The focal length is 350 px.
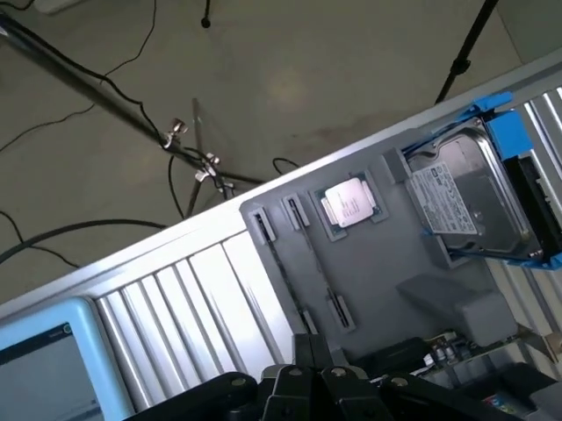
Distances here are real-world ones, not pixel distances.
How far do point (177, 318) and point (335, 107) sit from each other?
1057 millimetres

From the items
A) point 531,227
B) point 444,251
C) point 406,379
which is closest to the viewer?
point 406,379

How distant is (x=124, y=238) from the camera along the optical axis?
3.928ft

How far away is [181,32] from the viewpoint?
125.7 centimetres

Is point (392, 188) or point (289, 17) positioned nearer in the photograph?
point (392, 188)

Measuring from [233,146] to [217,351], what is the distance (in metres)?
0.955

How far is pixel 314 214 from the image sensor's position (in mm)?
356

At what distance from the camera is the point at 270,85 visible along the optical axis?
1.248 meters

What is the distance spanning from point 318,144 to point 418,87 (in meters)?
0.423

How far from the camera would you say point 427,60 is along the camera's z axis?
1.253 meters

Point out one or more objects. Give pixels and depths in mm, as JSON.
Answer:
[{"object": "grey parts tray", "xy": [385, 263], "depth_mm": 356}, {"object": "processor chip", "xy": [350, 201], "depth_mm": 346}]

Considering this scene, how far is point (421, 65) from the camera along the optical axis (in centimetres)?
125.2

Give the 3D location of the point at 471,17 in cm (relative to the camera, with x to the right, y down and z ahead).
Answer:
(70.5, -73.1, 126.3)

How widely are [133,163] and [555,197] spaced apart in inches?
46.84

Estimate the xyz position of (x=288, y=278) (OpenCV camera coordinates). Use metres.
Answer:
(0.008, 0.066, 0.355)

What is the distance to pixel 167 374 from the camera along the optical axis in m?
0.357

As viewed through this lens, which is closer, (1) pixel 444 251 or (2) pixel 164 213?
(1) pixel 444 251

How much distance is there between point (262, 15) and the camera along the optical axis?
49.79 inches
